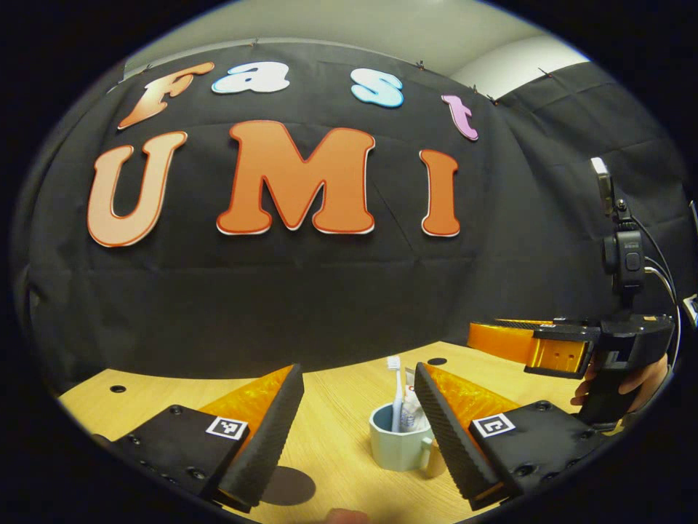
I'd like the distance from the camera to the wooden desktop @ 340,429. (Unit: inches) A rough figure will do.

13 in.

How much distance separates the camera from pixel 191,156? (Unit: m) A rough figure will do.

0.40 m.

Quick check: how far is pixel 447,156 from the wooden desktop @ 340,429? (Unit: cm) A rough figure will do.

93 cm.

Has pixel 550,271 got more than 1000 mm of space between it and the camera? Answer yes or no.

No.

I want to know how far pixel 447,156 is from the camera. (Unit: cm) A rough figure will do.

68 cm.

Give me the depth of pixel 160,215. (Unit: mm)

385 mm.

